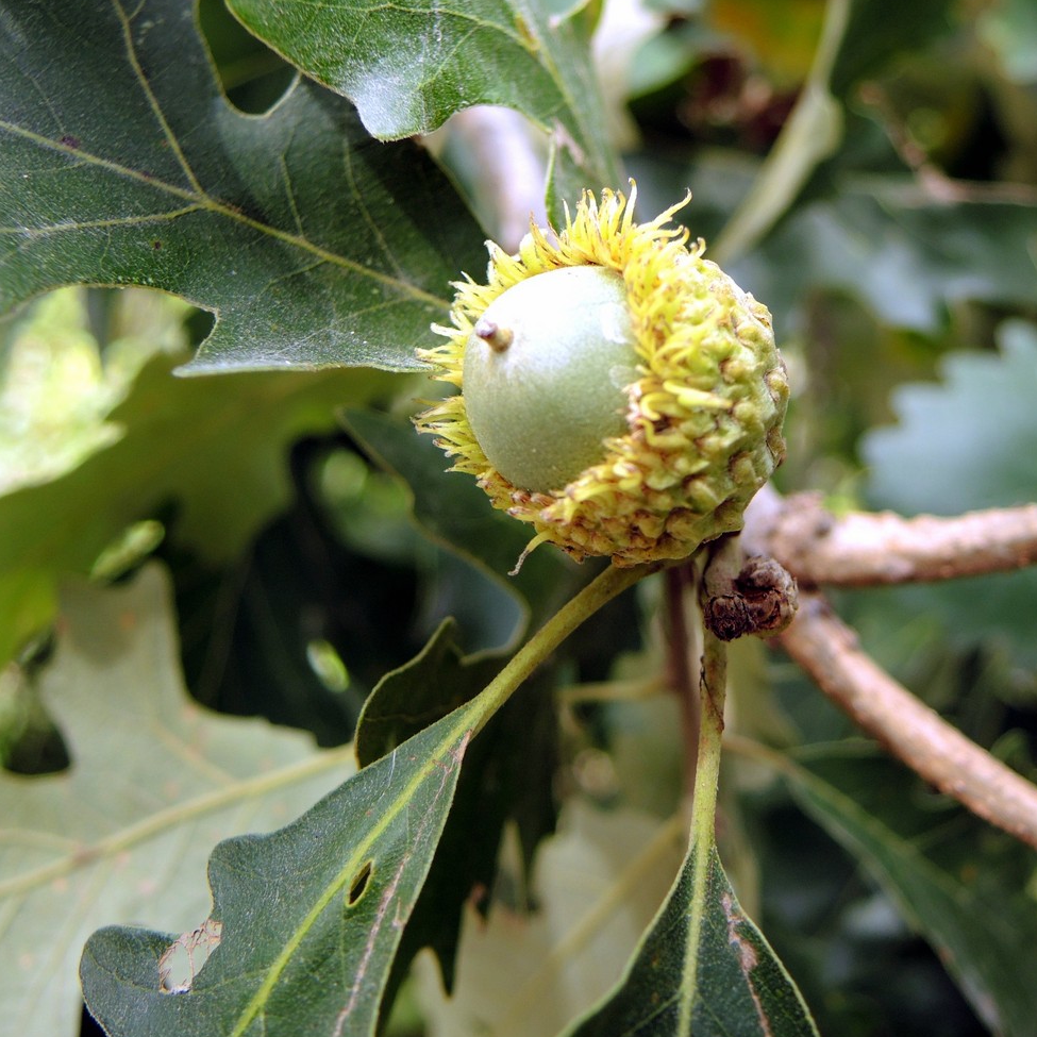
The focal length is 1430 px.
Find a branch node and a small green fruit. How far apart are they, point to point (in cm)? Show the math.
Branch node: at (745, 592), depth ≈ 11.5 cm
Small green fruit: at (613, 388), depth ≈ 10.7 cm
Offset in the image plane ≈ 1.9 cm
Depth offset = 11.5 - 10.7 = 0.8 cm
Straight-line distance = sqrt(offset in the image plane^2 + depth offset^2) = sqrt(1.9^2 + 0.8^2) = 2.1 cm
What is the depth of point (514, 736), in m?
0.132
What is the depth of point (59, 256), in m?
0.111
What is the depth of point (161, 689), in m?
0.156
